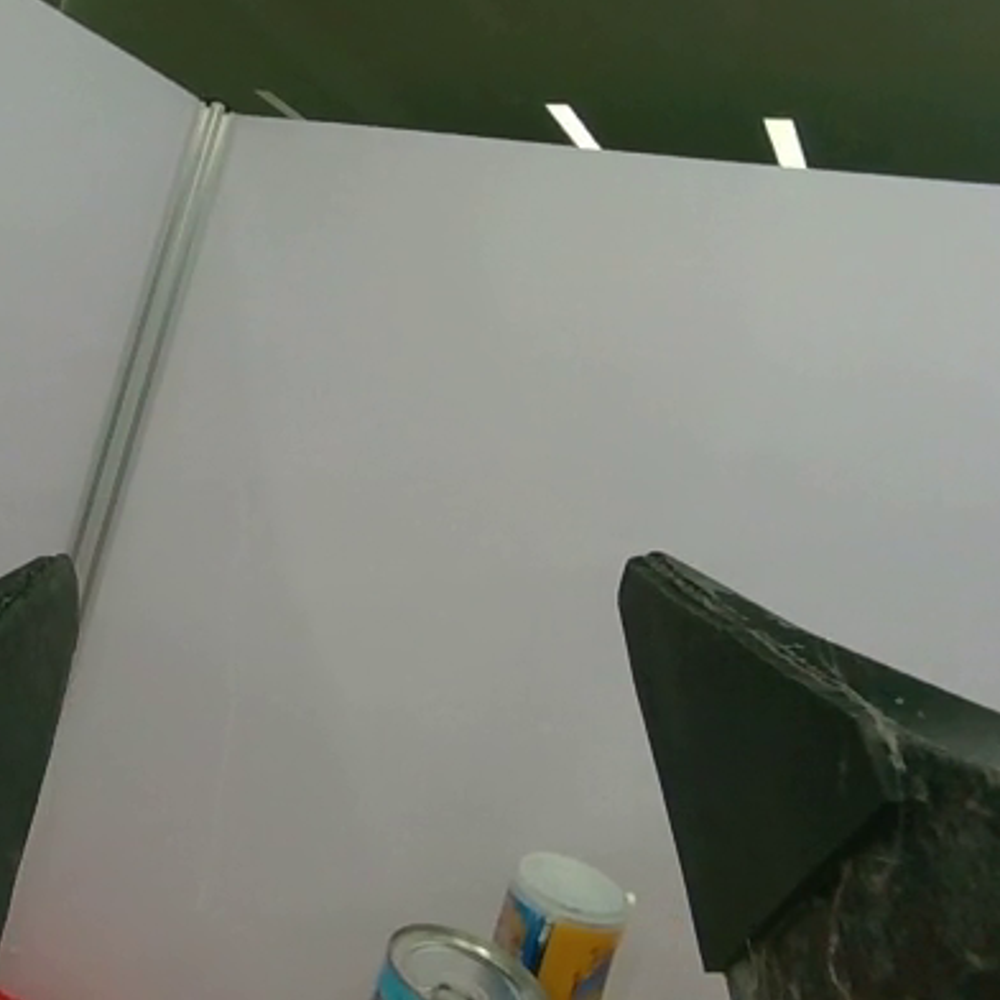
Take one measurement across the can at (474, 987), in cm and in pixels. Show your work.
Actual size: about 8.3 cm
Edges: (378, 987), (539, 987)
Apparent size = 539 - 378 = 161 px
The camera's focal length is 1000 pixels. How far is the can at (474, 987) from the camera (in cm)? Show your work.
Depth = focal length * actual size / apparent size = 1000 * 8.3 / 161 = 51.6 cm
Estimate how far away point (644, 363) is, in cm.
74.6
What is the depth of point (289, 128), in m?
0.97
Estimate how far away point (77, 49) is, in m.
0.86
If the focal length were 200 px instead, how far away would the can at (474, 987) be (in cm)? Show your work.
Depth = focal length * actual size / apparent size = 200 * 8.3 / 161 = 10.3 cm
